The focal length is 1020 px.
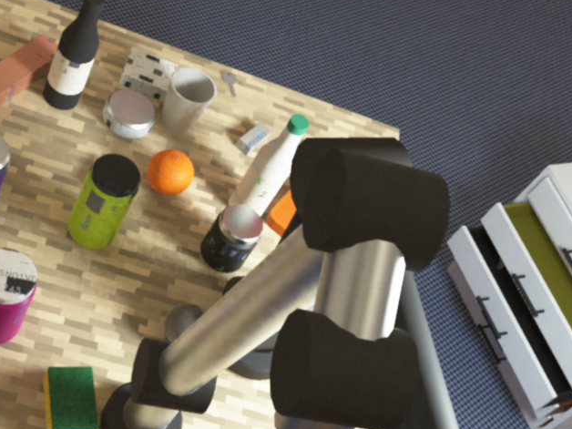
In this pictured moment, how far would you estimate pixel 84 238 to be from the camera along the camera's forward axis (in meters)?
1.516

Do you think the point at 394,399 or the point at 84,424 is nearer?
the point at 394,399

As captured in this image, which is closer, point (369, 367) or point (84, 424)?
point (369, 367)

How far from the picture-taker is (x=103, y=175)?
1436 mm

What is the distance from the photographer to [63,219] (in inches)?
61.06

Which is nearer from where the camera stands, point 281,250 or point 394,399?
point 394,399

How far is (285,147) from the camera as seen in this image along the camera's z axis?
5.136 ft

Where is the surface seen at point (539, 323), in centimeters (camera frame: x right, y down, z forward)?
(61.3, 26.4, 248.1)

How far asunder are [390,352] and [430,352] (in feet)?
1.304

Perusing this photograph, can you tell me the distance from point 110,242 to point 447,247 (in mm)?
1590

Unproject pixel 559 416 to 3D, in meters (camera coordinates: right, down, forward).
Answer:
(0.693, 0.512, 2.598)

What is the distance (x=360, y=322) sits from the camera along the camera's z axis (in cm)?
77.8

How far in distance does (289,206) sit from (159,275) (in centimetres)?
29.3

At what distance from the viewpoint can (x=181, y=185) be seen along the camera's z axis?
1.620 m

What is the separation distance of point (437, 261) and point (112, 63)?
140.7cm

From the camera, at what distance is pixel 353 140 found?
127.8 centimetres

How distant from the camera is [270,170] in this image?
1591mm

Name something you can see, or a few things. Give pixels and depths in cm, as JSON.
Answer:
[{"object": "bottle", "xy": [75, 56], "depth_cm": 157.3}, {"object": "box", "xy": [9, 76], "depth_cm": 162.0}, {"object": "jar", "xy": [231, 238], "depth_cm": 154.3}]
